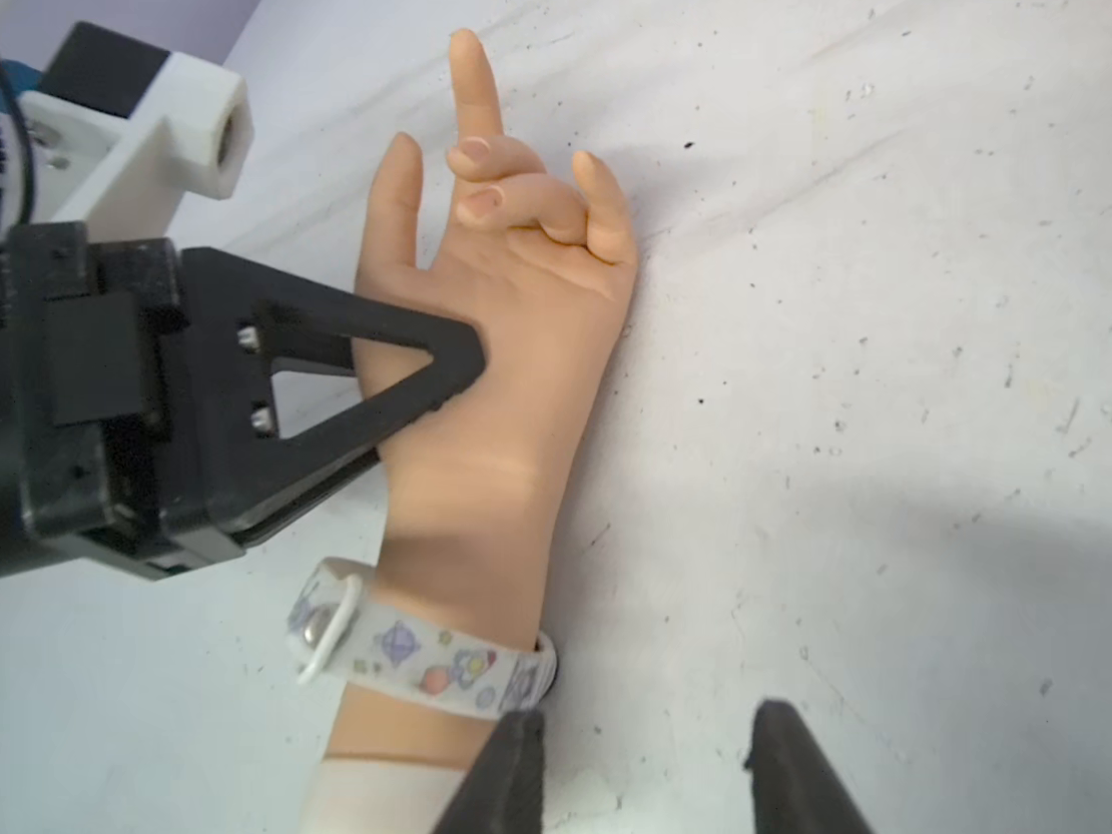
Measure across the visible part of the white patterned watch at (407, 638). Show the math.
Real size ≈ 6.7 cm
Opposite edges: (291, 613), (556, 671)
Size in the image = √((556 - 291)² + (671 - 613)²) = 271 px
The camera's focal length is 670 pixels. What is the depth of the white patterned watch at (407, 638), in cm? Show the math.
Distance from the camera = focal length × real size / size in the image = 670 × 6.7 / 271 = 16.6 cm
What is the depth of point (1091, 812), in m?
0.13
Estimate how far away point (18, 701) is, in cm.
32.0
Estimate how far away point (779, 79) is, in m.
0.25
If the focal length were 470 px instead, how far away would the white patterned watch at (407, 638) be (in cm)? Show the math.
Distance from the camera = focal length × real size / size in the image = 470 × 6.7 / 271 = 11.6 cm
